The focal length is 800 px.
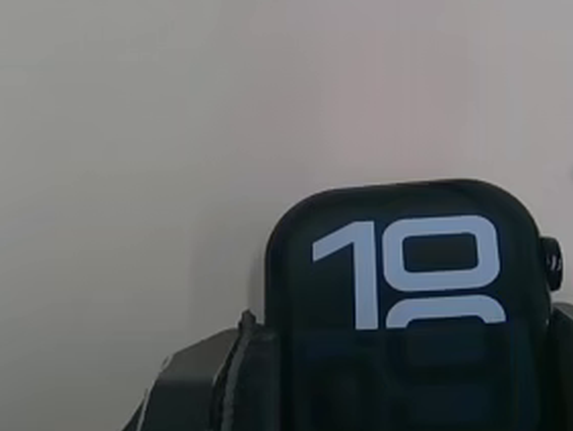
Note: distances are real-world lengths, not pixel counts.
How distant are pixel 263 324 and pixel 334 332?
1.4 cm

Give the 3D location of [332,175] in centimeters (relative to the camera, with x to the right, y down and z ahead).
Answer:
(0.6, -0.5, 11.5)

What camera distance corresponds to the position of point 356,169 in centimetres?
11.5

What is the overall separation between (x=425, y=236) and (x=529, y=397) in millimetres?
23

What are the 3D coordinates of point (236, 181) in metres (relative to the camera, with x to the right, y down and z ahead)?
(-0.007, -0.005, 0.115)

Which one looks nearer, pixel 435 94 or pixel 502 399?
pixel 502 399

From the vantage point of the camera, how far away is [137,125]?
0.396 ft

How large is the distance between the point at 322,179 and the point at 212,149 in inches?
0.65

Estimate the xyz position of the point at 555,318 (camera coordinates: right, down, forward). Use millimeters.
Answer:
(32, 12, 95)

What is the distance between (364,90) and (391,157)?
13 millimetres

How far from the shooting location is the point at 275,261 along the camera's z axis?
0.336 feet

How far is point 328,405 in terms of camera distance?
0.093 m

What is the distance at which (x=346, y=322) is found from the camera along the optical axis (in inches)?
3.81

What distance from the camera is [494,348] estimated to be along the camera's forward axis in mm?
93

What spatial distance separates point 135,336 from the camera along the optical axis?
0.109m

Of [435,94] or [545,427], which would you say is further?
[435,94]

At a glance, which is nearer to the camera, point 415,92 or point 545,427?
point 545,427

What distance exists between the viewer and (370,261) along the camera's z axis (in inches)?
3.90

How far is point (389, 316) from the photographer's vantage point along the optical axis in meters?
0.096
